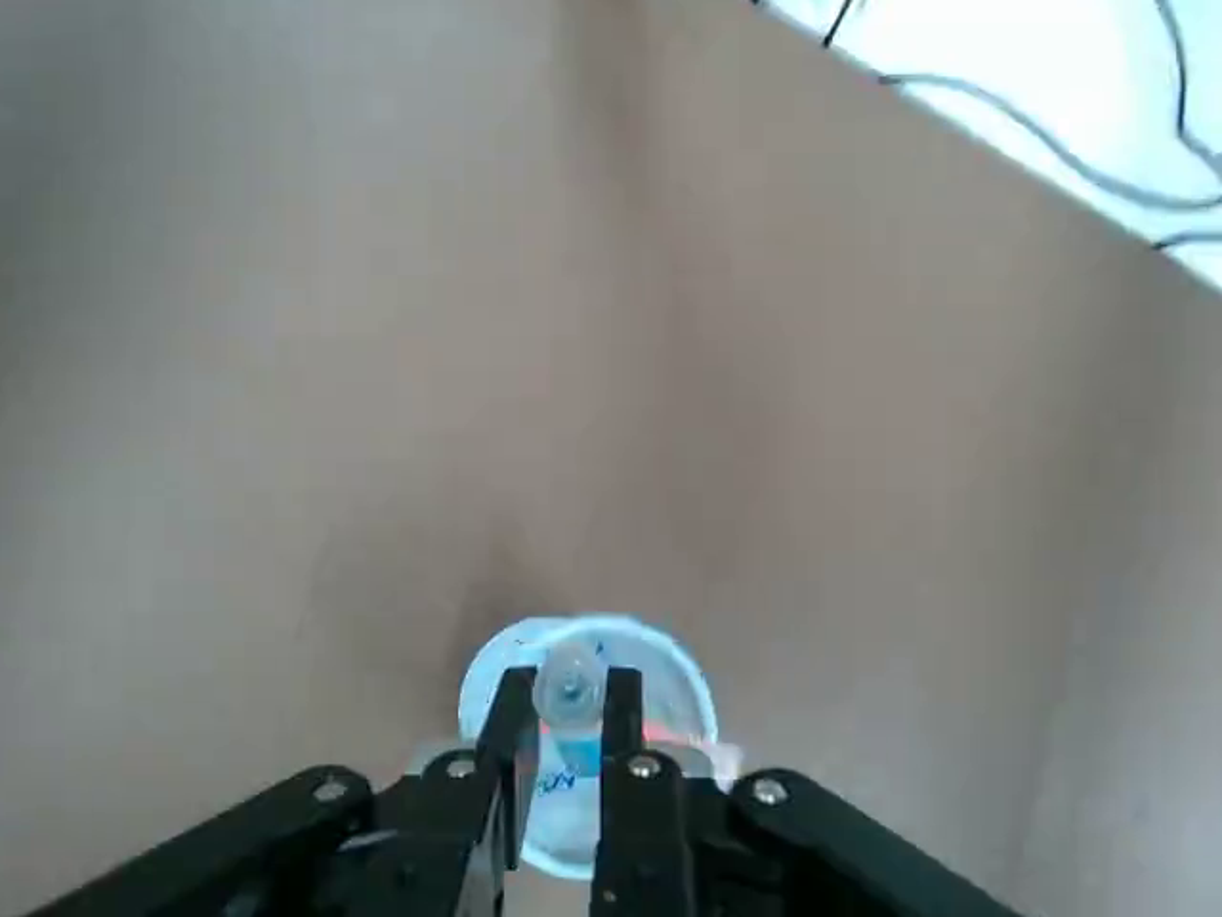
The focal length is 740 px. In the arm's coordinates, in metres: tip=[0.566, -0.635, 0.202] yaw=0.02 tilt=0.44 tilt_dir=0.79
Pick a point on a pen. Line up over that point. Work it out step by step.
Pen: at (569, 688)
Spot straight below the gripper: (575, 709)
Error right in the picture ≈ -0.002 m
Error up in the picture ≈ 0.005 m
Picture right, in the arm's axes = (cos(yaw), sin(yaw)) = (cos(0.02), sin(0.02)) = (1.000, 0.020)
Picture up, in the arm's axes = (-sin(yaw), cos(yaw)) = (-0.020, 1.000)
Move = error right × picture right + error up × picture up = -0.002 × (1.000, 0.020) + 0.005 × (-0.020, 1.000) = (-0.002, 0.005) m
Goal = tip + move = (0.566, -0.635) + (-0.002, 0.005) = (0.564, -0.630) m
Distance to move = √((-0.002)² + 0.005²) = 0.005 m
Lined up before the move (within 0.02 m)? 0.005 < 0.02, so yes
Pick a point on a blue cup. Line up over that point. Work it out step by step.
Blue cup: at (680, 700)
Spot straight below the gripper: (575, 709)
Error right in the picture ≈ 0.046 m
Error up in the picture ≈ -0.006 m
Picture right, in the arm's axes = (cos(yaw), sin(yaw)) = (cos(0.02), sin(0.02)) = (1.000, 0.020)
Picture up, in the arm's axes = (-sin(yaw), cos(yaw)) = (-0.020, 1.000)
Move = error right × picture right + error up × picture up = 0.046 × (1.000, 0.020) + (-0.006) × (-0.020, 1.000) = (0.046, -0.005) m
Goal = tip + move = (0.566, -0.635) + (0.046, -0.005) = (0.612, -0.640) m
Distance to move = √(0.046² + (-0.005)²) = 0.046 m
Lined up before the move (within 0.02 m)? 0.046 ≥ 0.02, so no
